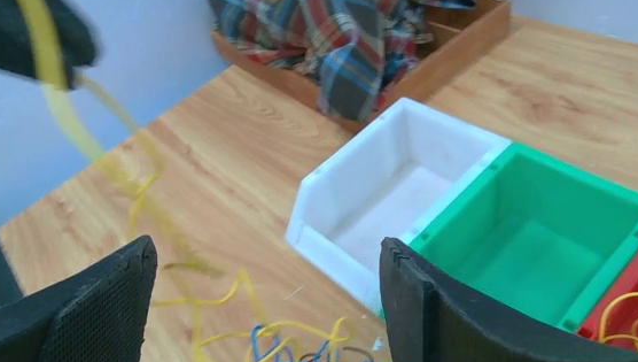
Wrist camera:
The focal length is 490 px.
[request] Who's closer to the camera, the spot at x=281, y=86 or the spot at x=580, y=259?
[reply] spot at x=580, y=259
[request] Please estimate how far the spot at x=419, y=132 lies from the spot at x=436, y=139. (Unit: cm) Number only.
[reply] 2.1
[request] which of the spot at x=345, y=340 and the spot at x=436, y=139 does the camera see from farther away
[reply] spot at x=436, y=139
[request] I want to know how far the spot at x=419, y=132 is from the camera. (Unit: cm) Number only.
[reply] 50.2
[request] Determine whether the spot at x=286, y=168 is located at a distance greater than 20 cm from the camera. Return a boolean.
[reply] True
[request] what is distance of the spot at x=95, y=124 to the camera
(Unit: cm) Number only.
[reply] 70.6
